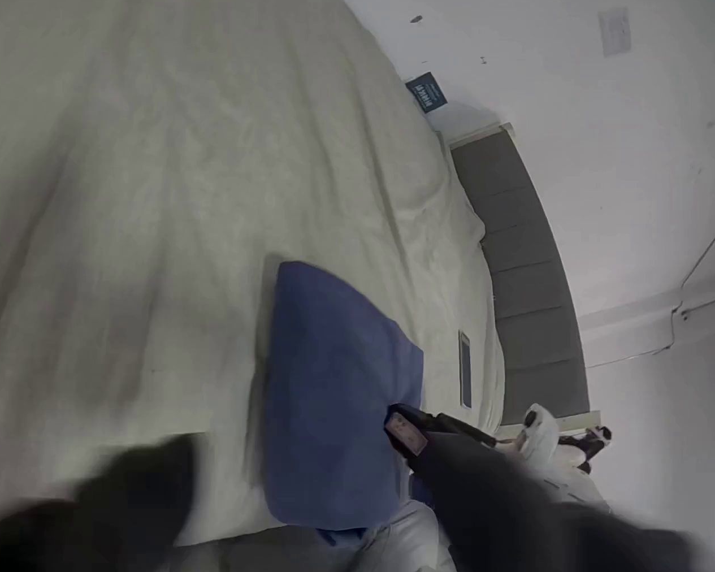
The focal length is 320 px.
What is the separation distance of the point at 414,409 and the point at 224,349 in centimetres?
17.4

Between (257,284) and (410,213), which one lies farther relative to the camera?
(410,213)

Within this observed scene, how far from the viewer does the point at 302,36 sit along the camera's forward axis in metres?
0.369

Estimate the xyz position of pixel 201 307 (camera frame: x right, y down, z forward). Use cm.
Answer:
(-8.8, 1.2, 16.8)

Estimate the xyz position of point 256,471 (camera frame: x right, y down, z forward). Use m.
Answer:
(-0.061, 0.119, 0.176)

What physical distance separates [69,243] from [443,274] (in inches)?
24.22

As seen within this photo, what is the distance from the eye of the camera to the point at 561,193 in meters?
1.678

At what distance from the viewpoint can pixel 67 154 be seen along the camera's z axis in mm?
107

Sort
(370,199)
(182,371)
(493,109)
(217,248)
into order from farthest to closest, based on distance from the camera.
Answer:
1. (493,109)
2. (370,199)
3. (217,248)
4. (182,371)

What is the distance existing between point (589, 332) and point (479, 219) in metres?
3.566

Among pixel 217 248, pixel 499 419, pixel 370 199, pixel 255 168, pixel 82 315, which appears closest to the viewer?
pixel 82 315

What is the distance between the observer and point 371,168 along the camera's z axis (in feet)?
1.469

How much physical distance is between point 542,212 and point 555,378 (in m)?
0.561

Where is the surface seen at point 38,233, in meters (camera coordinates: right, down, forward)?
(-0.139, -0.025, 0.092)

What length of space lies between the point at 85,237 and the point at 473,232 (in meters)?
1.044

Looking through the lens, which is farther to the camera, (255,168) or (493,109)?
(493,109)

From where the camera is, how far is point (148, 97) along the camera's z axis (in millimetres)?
153

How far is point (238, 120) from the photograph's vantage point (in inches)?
8.88

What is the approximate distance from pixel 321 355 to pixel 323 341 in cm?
1.0

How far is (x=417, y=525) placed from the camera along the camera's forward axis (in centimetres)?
41.7

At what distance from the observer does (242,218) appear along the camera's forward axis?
0.211 metres

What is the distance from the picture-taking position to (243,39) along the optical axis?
0.818ft

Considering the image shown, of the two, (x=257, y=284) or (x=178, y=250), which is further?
(x=257, y=284)
